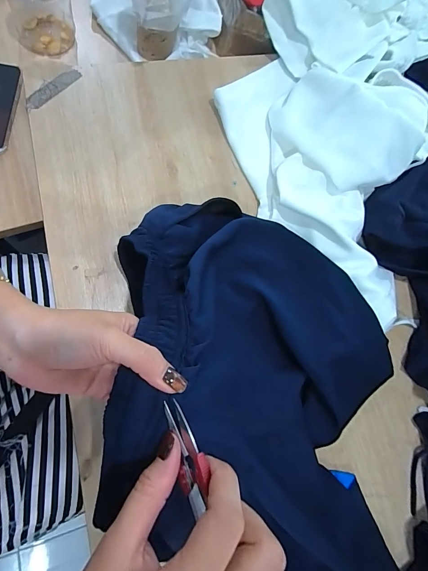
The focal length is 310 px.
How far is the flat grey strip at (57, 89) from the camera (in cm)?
47.4
